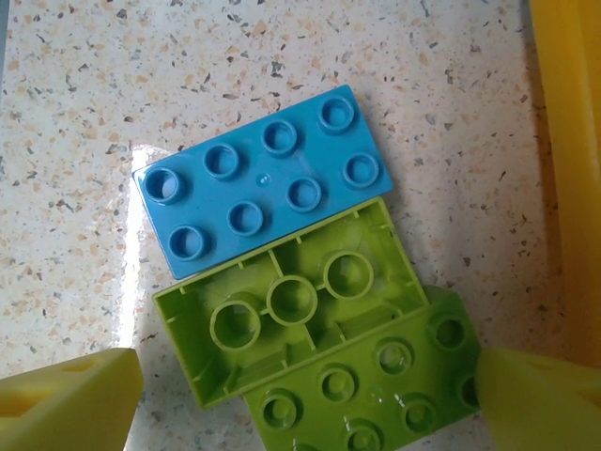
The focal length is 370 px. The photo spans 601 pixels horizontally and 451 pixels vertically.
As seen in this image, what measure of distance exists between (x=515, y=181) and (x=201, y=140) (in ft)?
0.335

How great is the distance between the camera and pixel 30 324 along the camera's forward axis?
11.3 cm

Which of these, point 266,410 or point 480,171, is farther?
point 480,171

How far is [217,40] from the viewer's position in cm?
11.8

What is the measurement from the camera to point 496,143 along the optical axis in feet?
0.391

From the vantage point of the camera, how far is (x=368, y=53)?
119 millimetres

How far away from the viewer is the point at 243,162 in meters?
0.098

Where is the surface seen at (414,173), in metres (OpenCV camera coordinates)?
(0.036, -0.018, 0.118)

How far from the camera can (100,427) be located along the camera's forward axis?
3.00 inches

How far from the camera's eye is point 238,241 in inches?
3.78

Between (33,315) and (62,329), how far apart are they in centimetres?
1.0

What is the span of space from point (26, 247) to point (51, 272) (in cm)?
1.1

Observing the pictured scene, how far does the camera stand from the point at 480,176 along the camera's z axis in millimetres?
119

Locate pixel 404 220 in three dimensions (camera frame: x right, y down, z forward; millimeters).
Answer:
(33, -3, 117)

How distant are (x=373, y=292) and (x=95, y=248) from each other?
87 mm

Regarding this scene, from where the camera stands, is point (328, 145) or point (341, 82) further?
point (341, 82)
